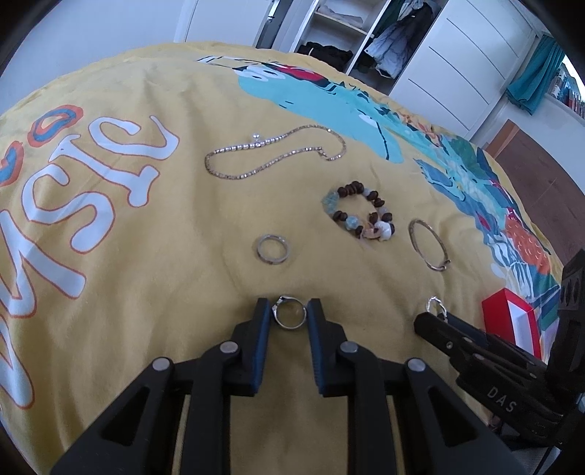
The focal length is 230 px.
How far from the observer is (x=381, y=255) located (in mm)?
170

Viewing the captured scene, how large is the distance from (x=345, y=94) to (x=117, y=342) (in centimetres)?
63.5

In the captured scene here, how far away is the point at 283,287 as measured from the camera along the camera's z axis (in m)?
0.126

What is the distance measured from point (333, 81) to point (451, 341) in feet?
2.380

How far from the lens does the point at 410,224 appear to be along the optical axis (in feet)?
0.717

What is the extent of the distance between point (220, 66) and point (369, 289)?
0.471 meters

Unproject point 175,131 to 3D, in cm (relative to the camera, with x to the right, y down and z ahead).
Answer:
(-10.1, -10.2, 16.2)

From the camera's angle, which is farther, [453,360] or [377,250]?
[377,250]

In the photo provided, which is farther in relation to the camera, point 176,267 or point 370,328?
point 370,328

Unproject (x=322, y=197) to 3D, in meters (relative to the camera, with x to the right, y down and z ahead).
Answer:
(0.027, -0.041, 0.182)

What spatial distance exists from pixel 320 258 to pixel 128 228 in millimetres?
120

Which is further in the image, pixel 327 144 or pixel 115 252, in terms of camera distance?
pixel 327 144

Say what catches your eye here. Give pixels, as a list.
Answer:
- small silver ring (290,317)

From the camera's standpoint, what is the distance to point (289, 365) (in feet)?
0.331

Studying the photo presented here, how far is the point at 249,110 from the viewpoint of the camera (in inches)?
9.03

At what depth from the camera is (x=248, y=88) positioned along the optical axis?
278 millimetres

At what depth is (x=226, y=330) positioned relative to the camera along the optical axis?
99 millimetres

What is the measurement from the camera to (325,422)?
0.279ft
